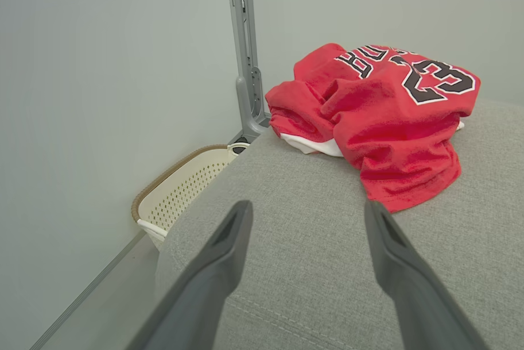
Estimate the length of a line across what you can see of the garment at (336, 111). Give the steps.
True span ≈ 23.9 cm
Endpoints: (269, 91), (453, 148)
Span in pixels = √((453 − 269)² + (148 − 91)²) = 193 px
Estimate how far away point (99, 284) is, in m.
0.549
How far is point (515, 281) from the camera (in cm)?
21.4
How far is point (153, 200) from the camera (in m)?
0.588
